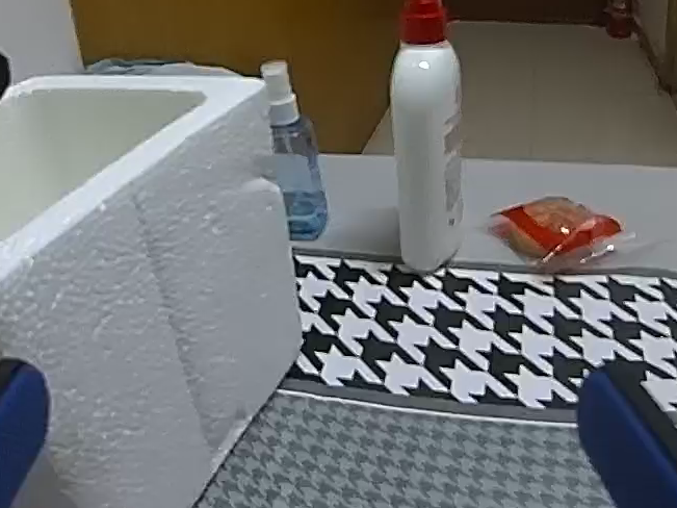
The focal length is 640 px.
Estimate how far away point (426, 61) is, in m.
0.361
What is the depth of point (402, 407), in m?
0.313
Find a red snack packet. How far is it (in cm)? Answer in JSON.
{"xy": [561, 228], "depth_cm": 39.6}
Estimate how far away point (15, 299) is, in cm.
16.9
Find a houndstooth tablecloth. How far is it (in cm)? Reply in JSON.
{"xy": [464, 336], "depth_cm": 35.4}
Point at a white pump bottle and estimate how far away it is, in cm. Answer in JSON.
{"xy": [428, 151], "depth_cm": 37.4}
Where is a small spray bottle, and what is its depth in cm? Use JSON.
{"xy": [295, 159], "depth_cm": 45.0}
